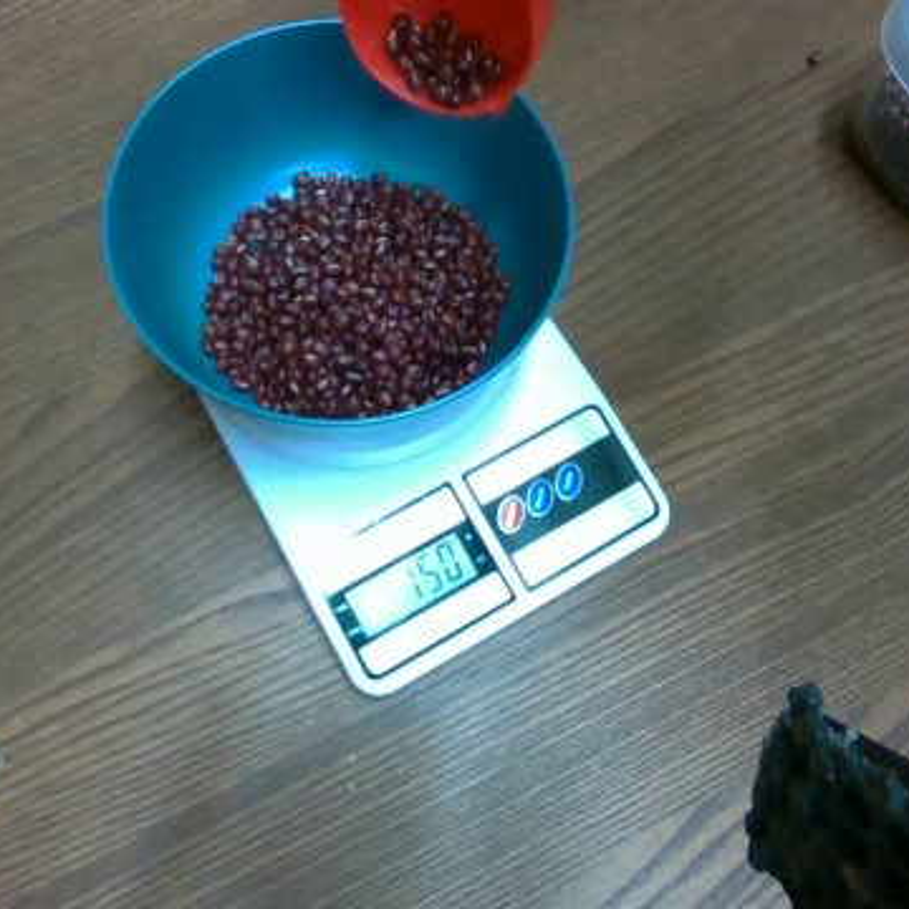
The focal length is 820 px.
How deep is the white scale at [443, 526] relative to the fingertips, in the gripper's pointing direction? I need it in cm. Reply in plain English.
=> Only counting the approach direction, the white scale at [443, 526] is forward of the fingertip plane by 22.2 centimeters.
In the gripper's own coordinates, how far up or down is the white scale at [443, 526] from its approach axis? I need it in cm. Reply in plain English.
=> The up/down offset of the white scale at [443, 526] from the tool axis, in the gripper's own frame, is 10.4 centimeters down.
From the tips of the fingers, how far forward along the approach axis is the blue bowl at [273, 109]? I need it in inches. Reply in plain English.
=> Along the tool axis, the blue bowl at [273, 109] sits beyond the tool tip by 11.7 inches.
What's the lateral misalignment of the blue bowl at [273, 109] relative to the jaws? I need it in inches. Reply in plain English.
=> The lateral offset of the blue bowl at [273, 109] from the gripper fingertips is 1.8 inches left.
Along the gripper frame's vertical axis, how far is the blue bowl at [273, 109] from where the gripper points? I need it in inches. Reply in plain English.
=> The TCP, moving up or down in gripper coordinates to center on the blue bowl at [273, 109], needs to go 2.0 inches up.
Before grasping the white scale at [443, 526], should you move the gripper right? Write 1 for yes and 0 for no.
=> 1
